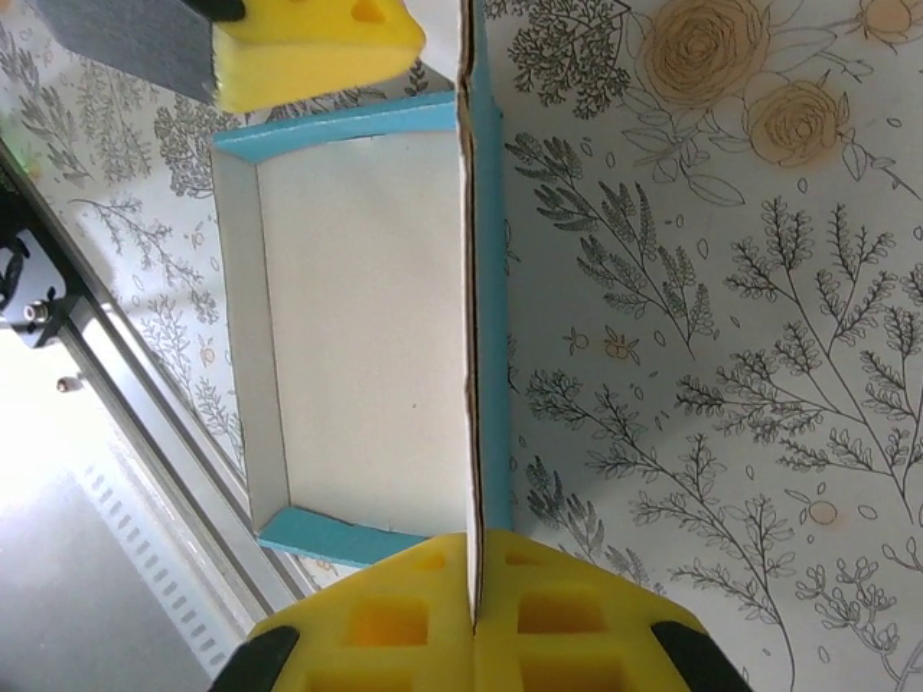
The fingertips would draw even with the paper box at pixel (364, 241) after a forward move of 0.185 meters.
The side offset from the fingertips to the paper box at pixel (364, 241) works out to 0.046 meters to the left.
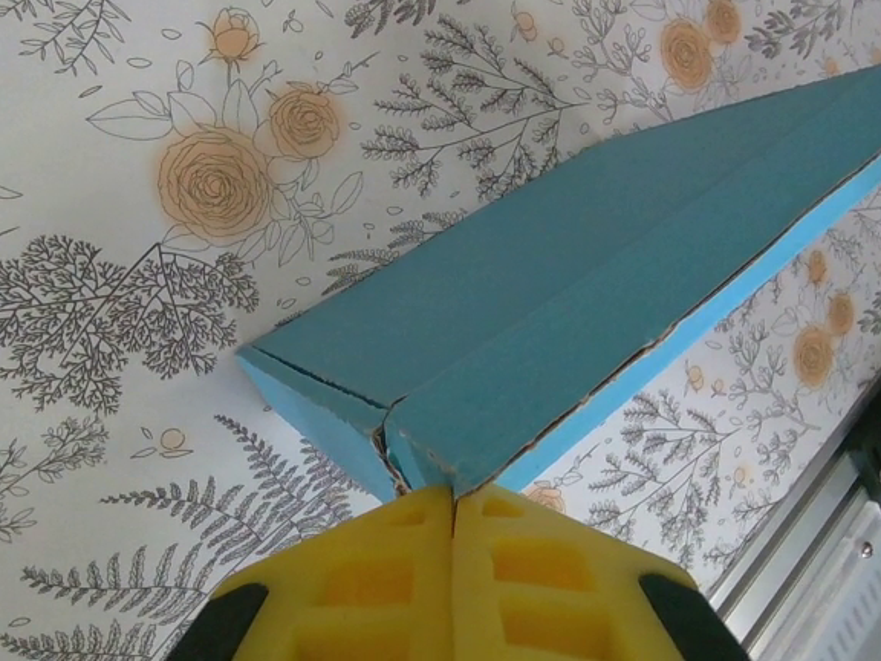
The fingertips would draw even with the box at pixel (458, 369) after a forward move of 0.031 meters.
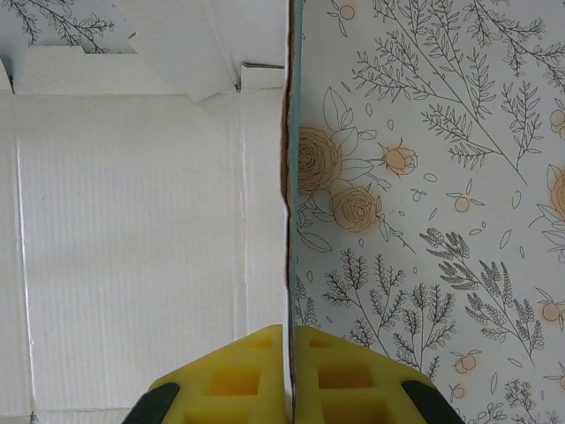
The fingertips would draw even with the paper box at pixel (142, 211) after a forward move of 0.115 meters.
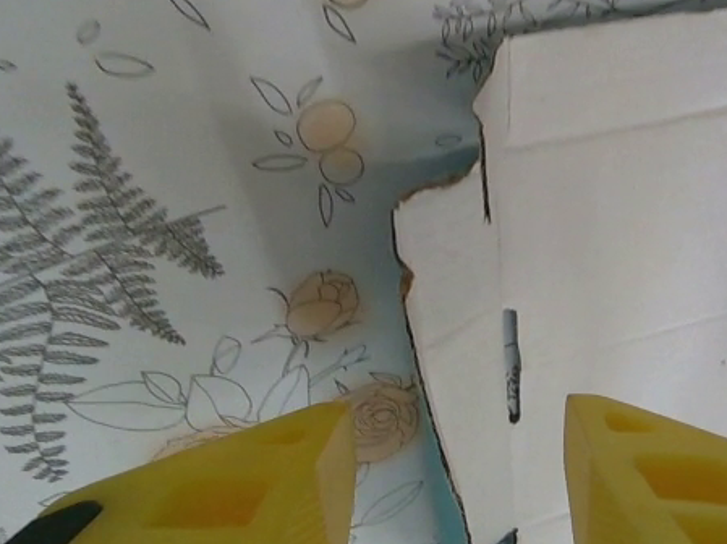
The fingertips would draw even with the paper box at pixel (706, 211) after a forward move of 0.090 meters.
